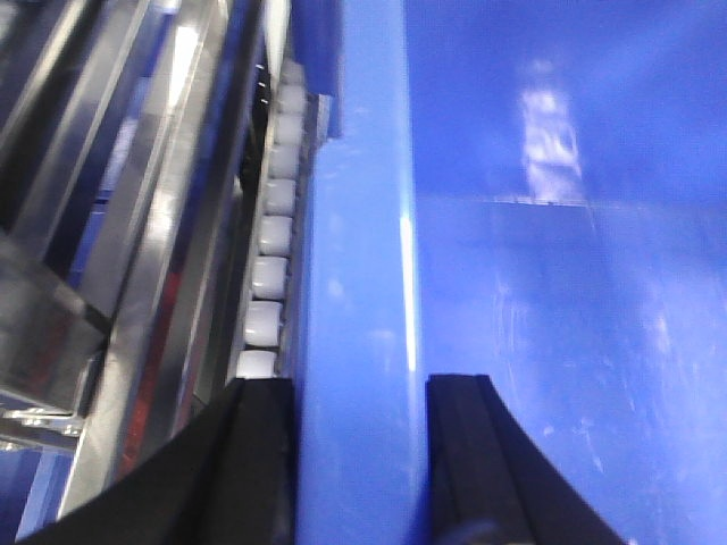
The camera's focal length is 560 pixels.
distance from camera to the blue bin near (358, 228): 0.105 m
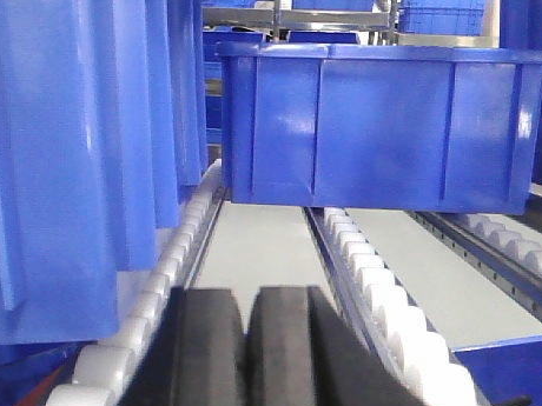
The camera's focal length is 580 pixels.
distance from camera to the rollers near (368, 281): 0.449 m
